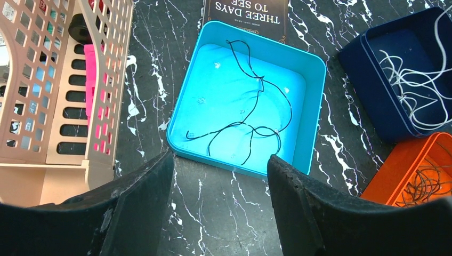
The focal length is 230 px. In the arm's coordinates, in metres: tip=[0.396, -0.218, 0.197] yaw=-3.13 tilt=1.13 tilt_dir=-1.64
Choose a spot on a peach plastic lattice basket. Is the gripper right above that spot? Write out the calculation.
Peach plastic lattice basket: at (46, 176)
Going straight down, the gripper lands at: (196, 173)
Gap right in the image ≈ -0.189 m
Gap up in the image ≈ -0.007 m
Image right, in the arm's axes = (cos(yaw), sin(yaw)) = (cos(-3.13), sin(-3.13)) = (-1.000, -0.012)
Image up, in the arm's axes = (-sin(yaw), cos(yaw)) = (0.012, -1.000)
Move = gap right * image right + gap up * image up = -0.189 * (-1.000, -0.012) + (-0.007) * (0.012, -1.000) = (0.189, 0.009) m
Target = tip + move = (0.396, -0.218) + (0.189, 0.009) = (0.585, -0.209) m
Length of the move = sqrt(0.189^2 + 0.009^2) = 0.189 m
Lined up (within 0.02 m)? 0.189 >= 0.02, so no
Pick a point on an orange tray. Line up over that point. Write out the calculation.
Orange tray: at (419, 154)
Going straight down, the gripper lands at: (196, 173)
Gap right in the image ≈ 0.311 m
Gap up in the image ≈ 0.028 m
Image right, in the arm's axes = (cos(yaw), sin(yaw)) = (cos(-3.13), sin(-3.13)) = (-1.000, -0.012)
Image up, in the arm's axes = (-sin(yaw), cos(yaw)) = (0.012, -1.000)
Move = gap right * image right + gap up * image up = 0.311 * (-1.000, -0.012) + 0.028 * (0.012, -1.000) = (-0.311, -0.032) m
Target = tip + move = (0.396, -0.218) + (-0.311, -0.032) = (0.085, -0.250) m
Length of the move = sqrt((-0.311)^2 + (-0.032)^2) = 0.313 m
Lined up already (within 0.02 m)? 0.313 >= 0.02, so no
